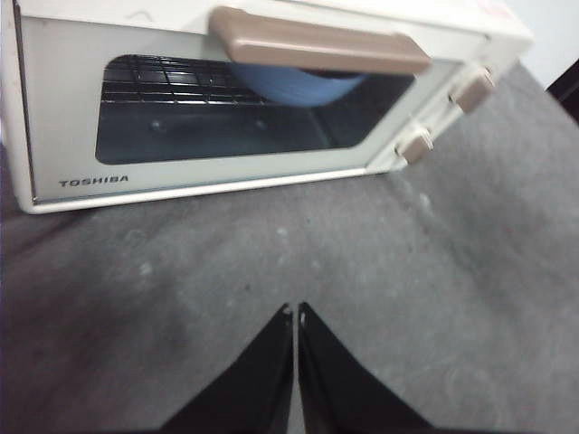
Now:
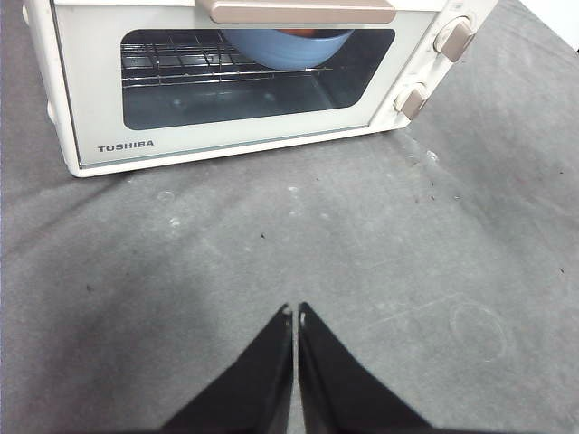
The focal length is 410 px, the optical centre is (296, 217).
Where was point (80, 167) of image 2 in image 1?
[35, 203]
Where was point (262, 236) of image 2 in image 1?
[247, 288]
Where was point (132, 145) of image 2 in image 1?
[102, 180]
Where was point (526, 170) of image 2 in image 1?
[512, 218]
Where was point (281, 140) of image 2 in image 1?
[273, 178]
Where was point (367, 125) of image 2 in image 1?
[365, 166]
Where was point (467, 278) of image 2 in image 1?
[461, 339]
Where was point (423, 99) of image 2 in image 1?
[428, 145]
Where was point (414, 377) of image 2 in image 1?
out of view
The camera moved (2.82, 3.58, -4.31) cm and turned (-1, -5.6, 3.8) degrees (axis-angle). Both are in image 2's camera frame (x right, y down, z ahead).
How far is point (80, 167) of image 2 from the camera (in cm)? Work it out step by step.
Match in image 1: (35, 203)
Lens distortion: small
Corrected for the turn = (35, 203) rotated by (1, 5.6, -3.8) degrees = (88, 212)
Disparity in y = 212 - 167 = 45 px
Pixels from centre = 212 - 217 = -5 px
Depth = (focal length × move down - pixels from centre × move ahead) / disparity = (410 × 3.58 - (-5) × (-4.31)) / 45 = (1467.8 - 21.55) / 45 = 1446.25 / 45 = 32.1 cm
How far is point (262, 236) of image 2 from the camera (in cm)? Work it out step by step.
Match in image 1: (247, 288)
Lens distortion: small
Corrected for the turn = (247, 288) rotated by (1, 5.6, -3.8) degrees = (292, 282)
Disparity in y = 282 - 236 = 46 px
Pixels from centre = 282 - 217 = 65 px
Depth = (focal length × move down - pixels from centre × move ahead) / disparity = (410 × 3.58 - 65 × (-4.31)) / 46 = (1467.8 - (-280.15)) / 46 = 1747.95 / 46 = 38.0 cm
